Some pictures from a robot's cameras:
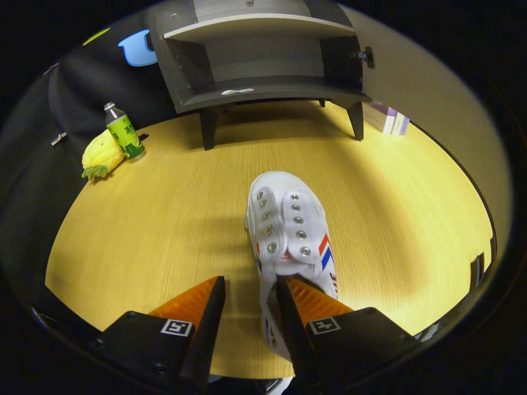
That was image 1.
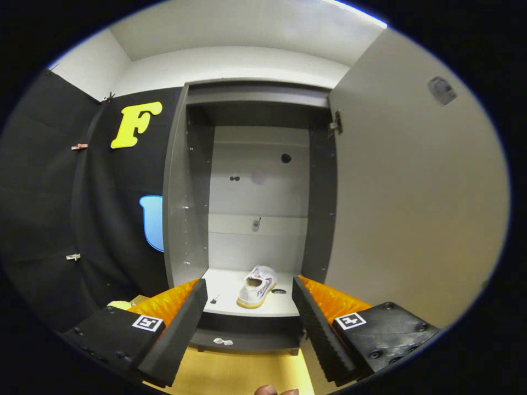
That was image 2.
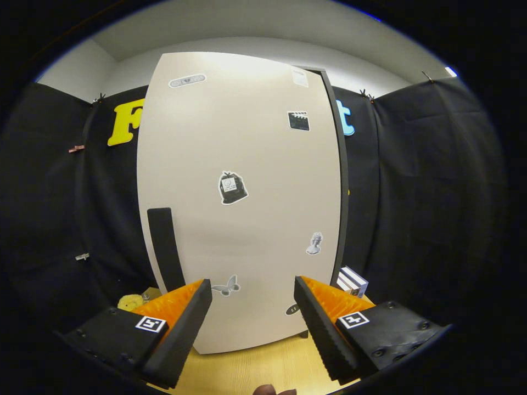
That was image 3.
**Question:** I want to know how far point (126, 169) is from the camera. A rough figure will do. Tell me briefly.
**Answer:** Roughly 723 mm.

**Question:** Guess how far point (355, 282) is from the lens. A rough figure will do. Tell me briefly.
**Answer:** 505 mm or so.

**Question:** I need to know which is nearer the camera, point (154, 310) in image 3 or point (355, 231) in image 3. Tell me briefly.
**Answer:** Point (154, 310) in image 3, by the look of it.

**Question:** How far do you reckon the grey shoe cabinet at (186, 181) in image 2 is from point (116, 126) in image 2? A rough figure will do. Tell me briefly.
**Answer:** Roughly 860 mm in a straight line.

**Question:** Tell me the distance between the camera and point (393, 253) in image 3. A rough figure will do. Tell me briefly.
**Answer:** Approximately 869 mm.

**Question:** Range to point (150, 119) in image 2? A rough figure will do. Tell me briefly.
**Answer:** 741 mm or so.

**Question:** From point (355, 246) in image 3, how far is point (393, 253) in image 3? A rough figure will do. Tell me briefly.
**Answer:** Somewhere around 281 mm.

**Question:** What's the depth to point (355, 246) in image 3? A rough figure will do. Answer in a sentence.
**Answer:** Its depth is about 1033 mm.

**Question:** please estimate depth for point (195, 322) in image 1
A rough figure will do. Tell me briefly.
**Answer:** 71 mm or so.

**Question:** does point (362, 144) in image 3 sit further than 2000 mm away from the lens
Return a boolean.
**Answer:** false

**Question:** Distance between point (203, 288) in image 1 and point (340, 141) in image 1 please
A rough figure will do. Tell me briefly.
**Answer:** Somewhere around 413 mm.

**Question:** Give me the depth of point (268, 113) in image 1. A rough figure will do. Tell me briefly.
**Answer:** Looks like 508 mm.

